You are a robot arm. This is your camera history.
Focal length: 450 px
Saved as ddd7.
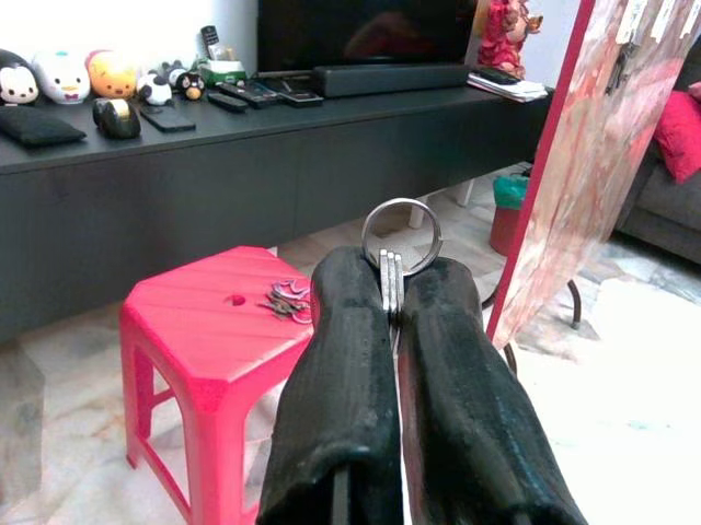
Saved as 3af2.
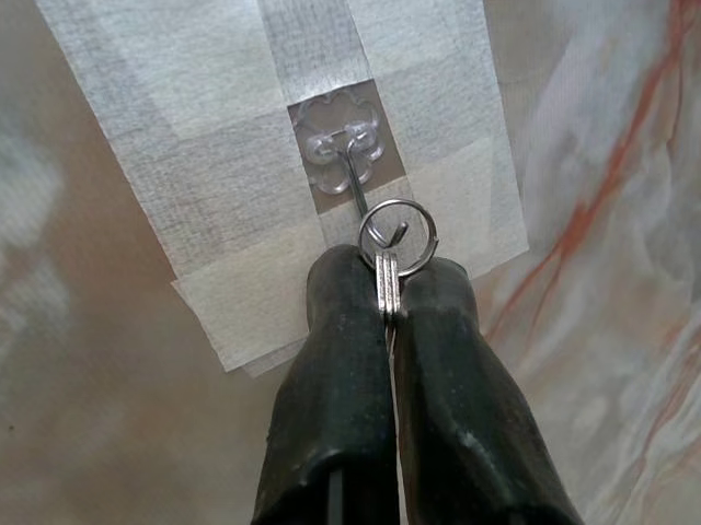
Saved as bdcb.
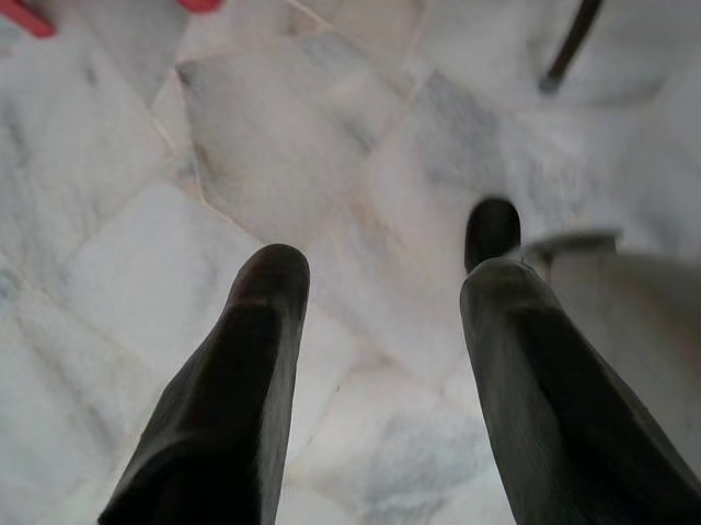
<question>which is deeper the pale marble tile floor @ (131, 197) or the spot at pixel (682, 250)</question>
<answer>the pale marble tile floor @ (131, 197)</answer>
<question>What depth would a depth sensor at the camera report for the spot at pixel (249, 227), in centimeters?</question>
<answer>approximately 67 centimetres</answer>
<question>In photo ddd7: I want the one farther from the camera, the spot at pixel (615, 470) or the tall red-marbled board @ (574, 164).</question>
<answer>the spot at pixel (615, 470)</answer>
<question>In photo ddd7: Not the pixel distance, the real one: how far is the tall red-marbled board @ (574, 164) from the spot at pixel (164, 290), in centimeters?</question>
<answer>approximately 75 centimetres</answer>
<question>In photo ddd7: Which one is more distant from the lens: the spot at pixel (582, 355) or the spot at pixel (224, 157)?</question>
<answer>the spot at pixel (582, 355)</answer>
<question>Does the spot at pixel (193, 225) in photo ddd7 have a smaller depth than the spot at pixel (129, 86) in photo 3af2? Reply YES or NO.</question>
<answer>NO</answer>
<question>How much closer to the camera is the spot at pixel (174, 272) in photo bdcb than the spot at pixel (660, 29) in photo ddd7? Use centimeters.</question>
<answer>18 centimetres</answer>
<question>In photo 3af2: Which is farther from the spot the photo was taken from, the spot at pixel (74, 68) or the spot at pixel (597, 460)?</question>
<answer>the spot at pixel (597, 460)</answer>
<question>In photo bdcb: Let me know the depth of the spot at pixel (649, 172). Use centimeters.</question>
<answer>approximately 57 centimetres</answer>
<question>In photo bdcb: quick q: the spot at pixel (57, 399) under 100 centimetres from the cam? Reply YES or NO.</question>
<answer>YES</answer>
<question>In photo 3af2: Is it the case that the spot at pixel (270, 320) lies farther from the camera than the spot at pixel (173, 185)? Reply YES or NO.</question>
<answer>YES</answer>
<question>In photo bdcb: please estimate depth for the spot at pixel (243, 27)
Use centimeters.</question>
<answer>approximately 65 centimetres</answer>
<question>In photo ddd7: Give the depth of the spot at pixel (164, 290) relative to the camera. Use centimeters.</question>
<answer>approximately 70 centimetres</answer>
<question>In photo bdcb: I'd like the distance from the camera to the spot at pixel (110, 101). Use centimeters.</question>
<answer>approximately 70 centimetres</answer>
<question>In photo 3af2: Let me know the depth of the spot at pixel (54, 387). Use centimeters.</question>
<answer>approximately 11 centimetres</answer>
